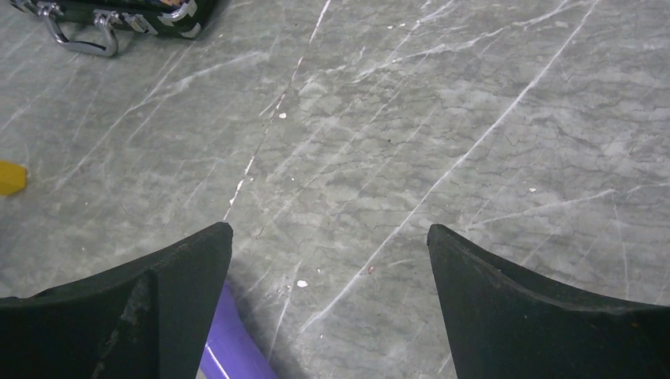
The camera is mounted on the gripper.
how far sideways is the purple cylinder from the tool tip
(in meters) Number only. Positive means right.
-0.060

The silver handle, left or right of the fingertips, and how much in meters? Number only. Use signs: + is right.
-0.294

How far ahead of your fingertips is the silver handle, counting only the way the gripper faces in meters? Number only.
0.290

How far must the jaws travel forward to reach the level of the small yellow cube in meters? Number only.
0.151

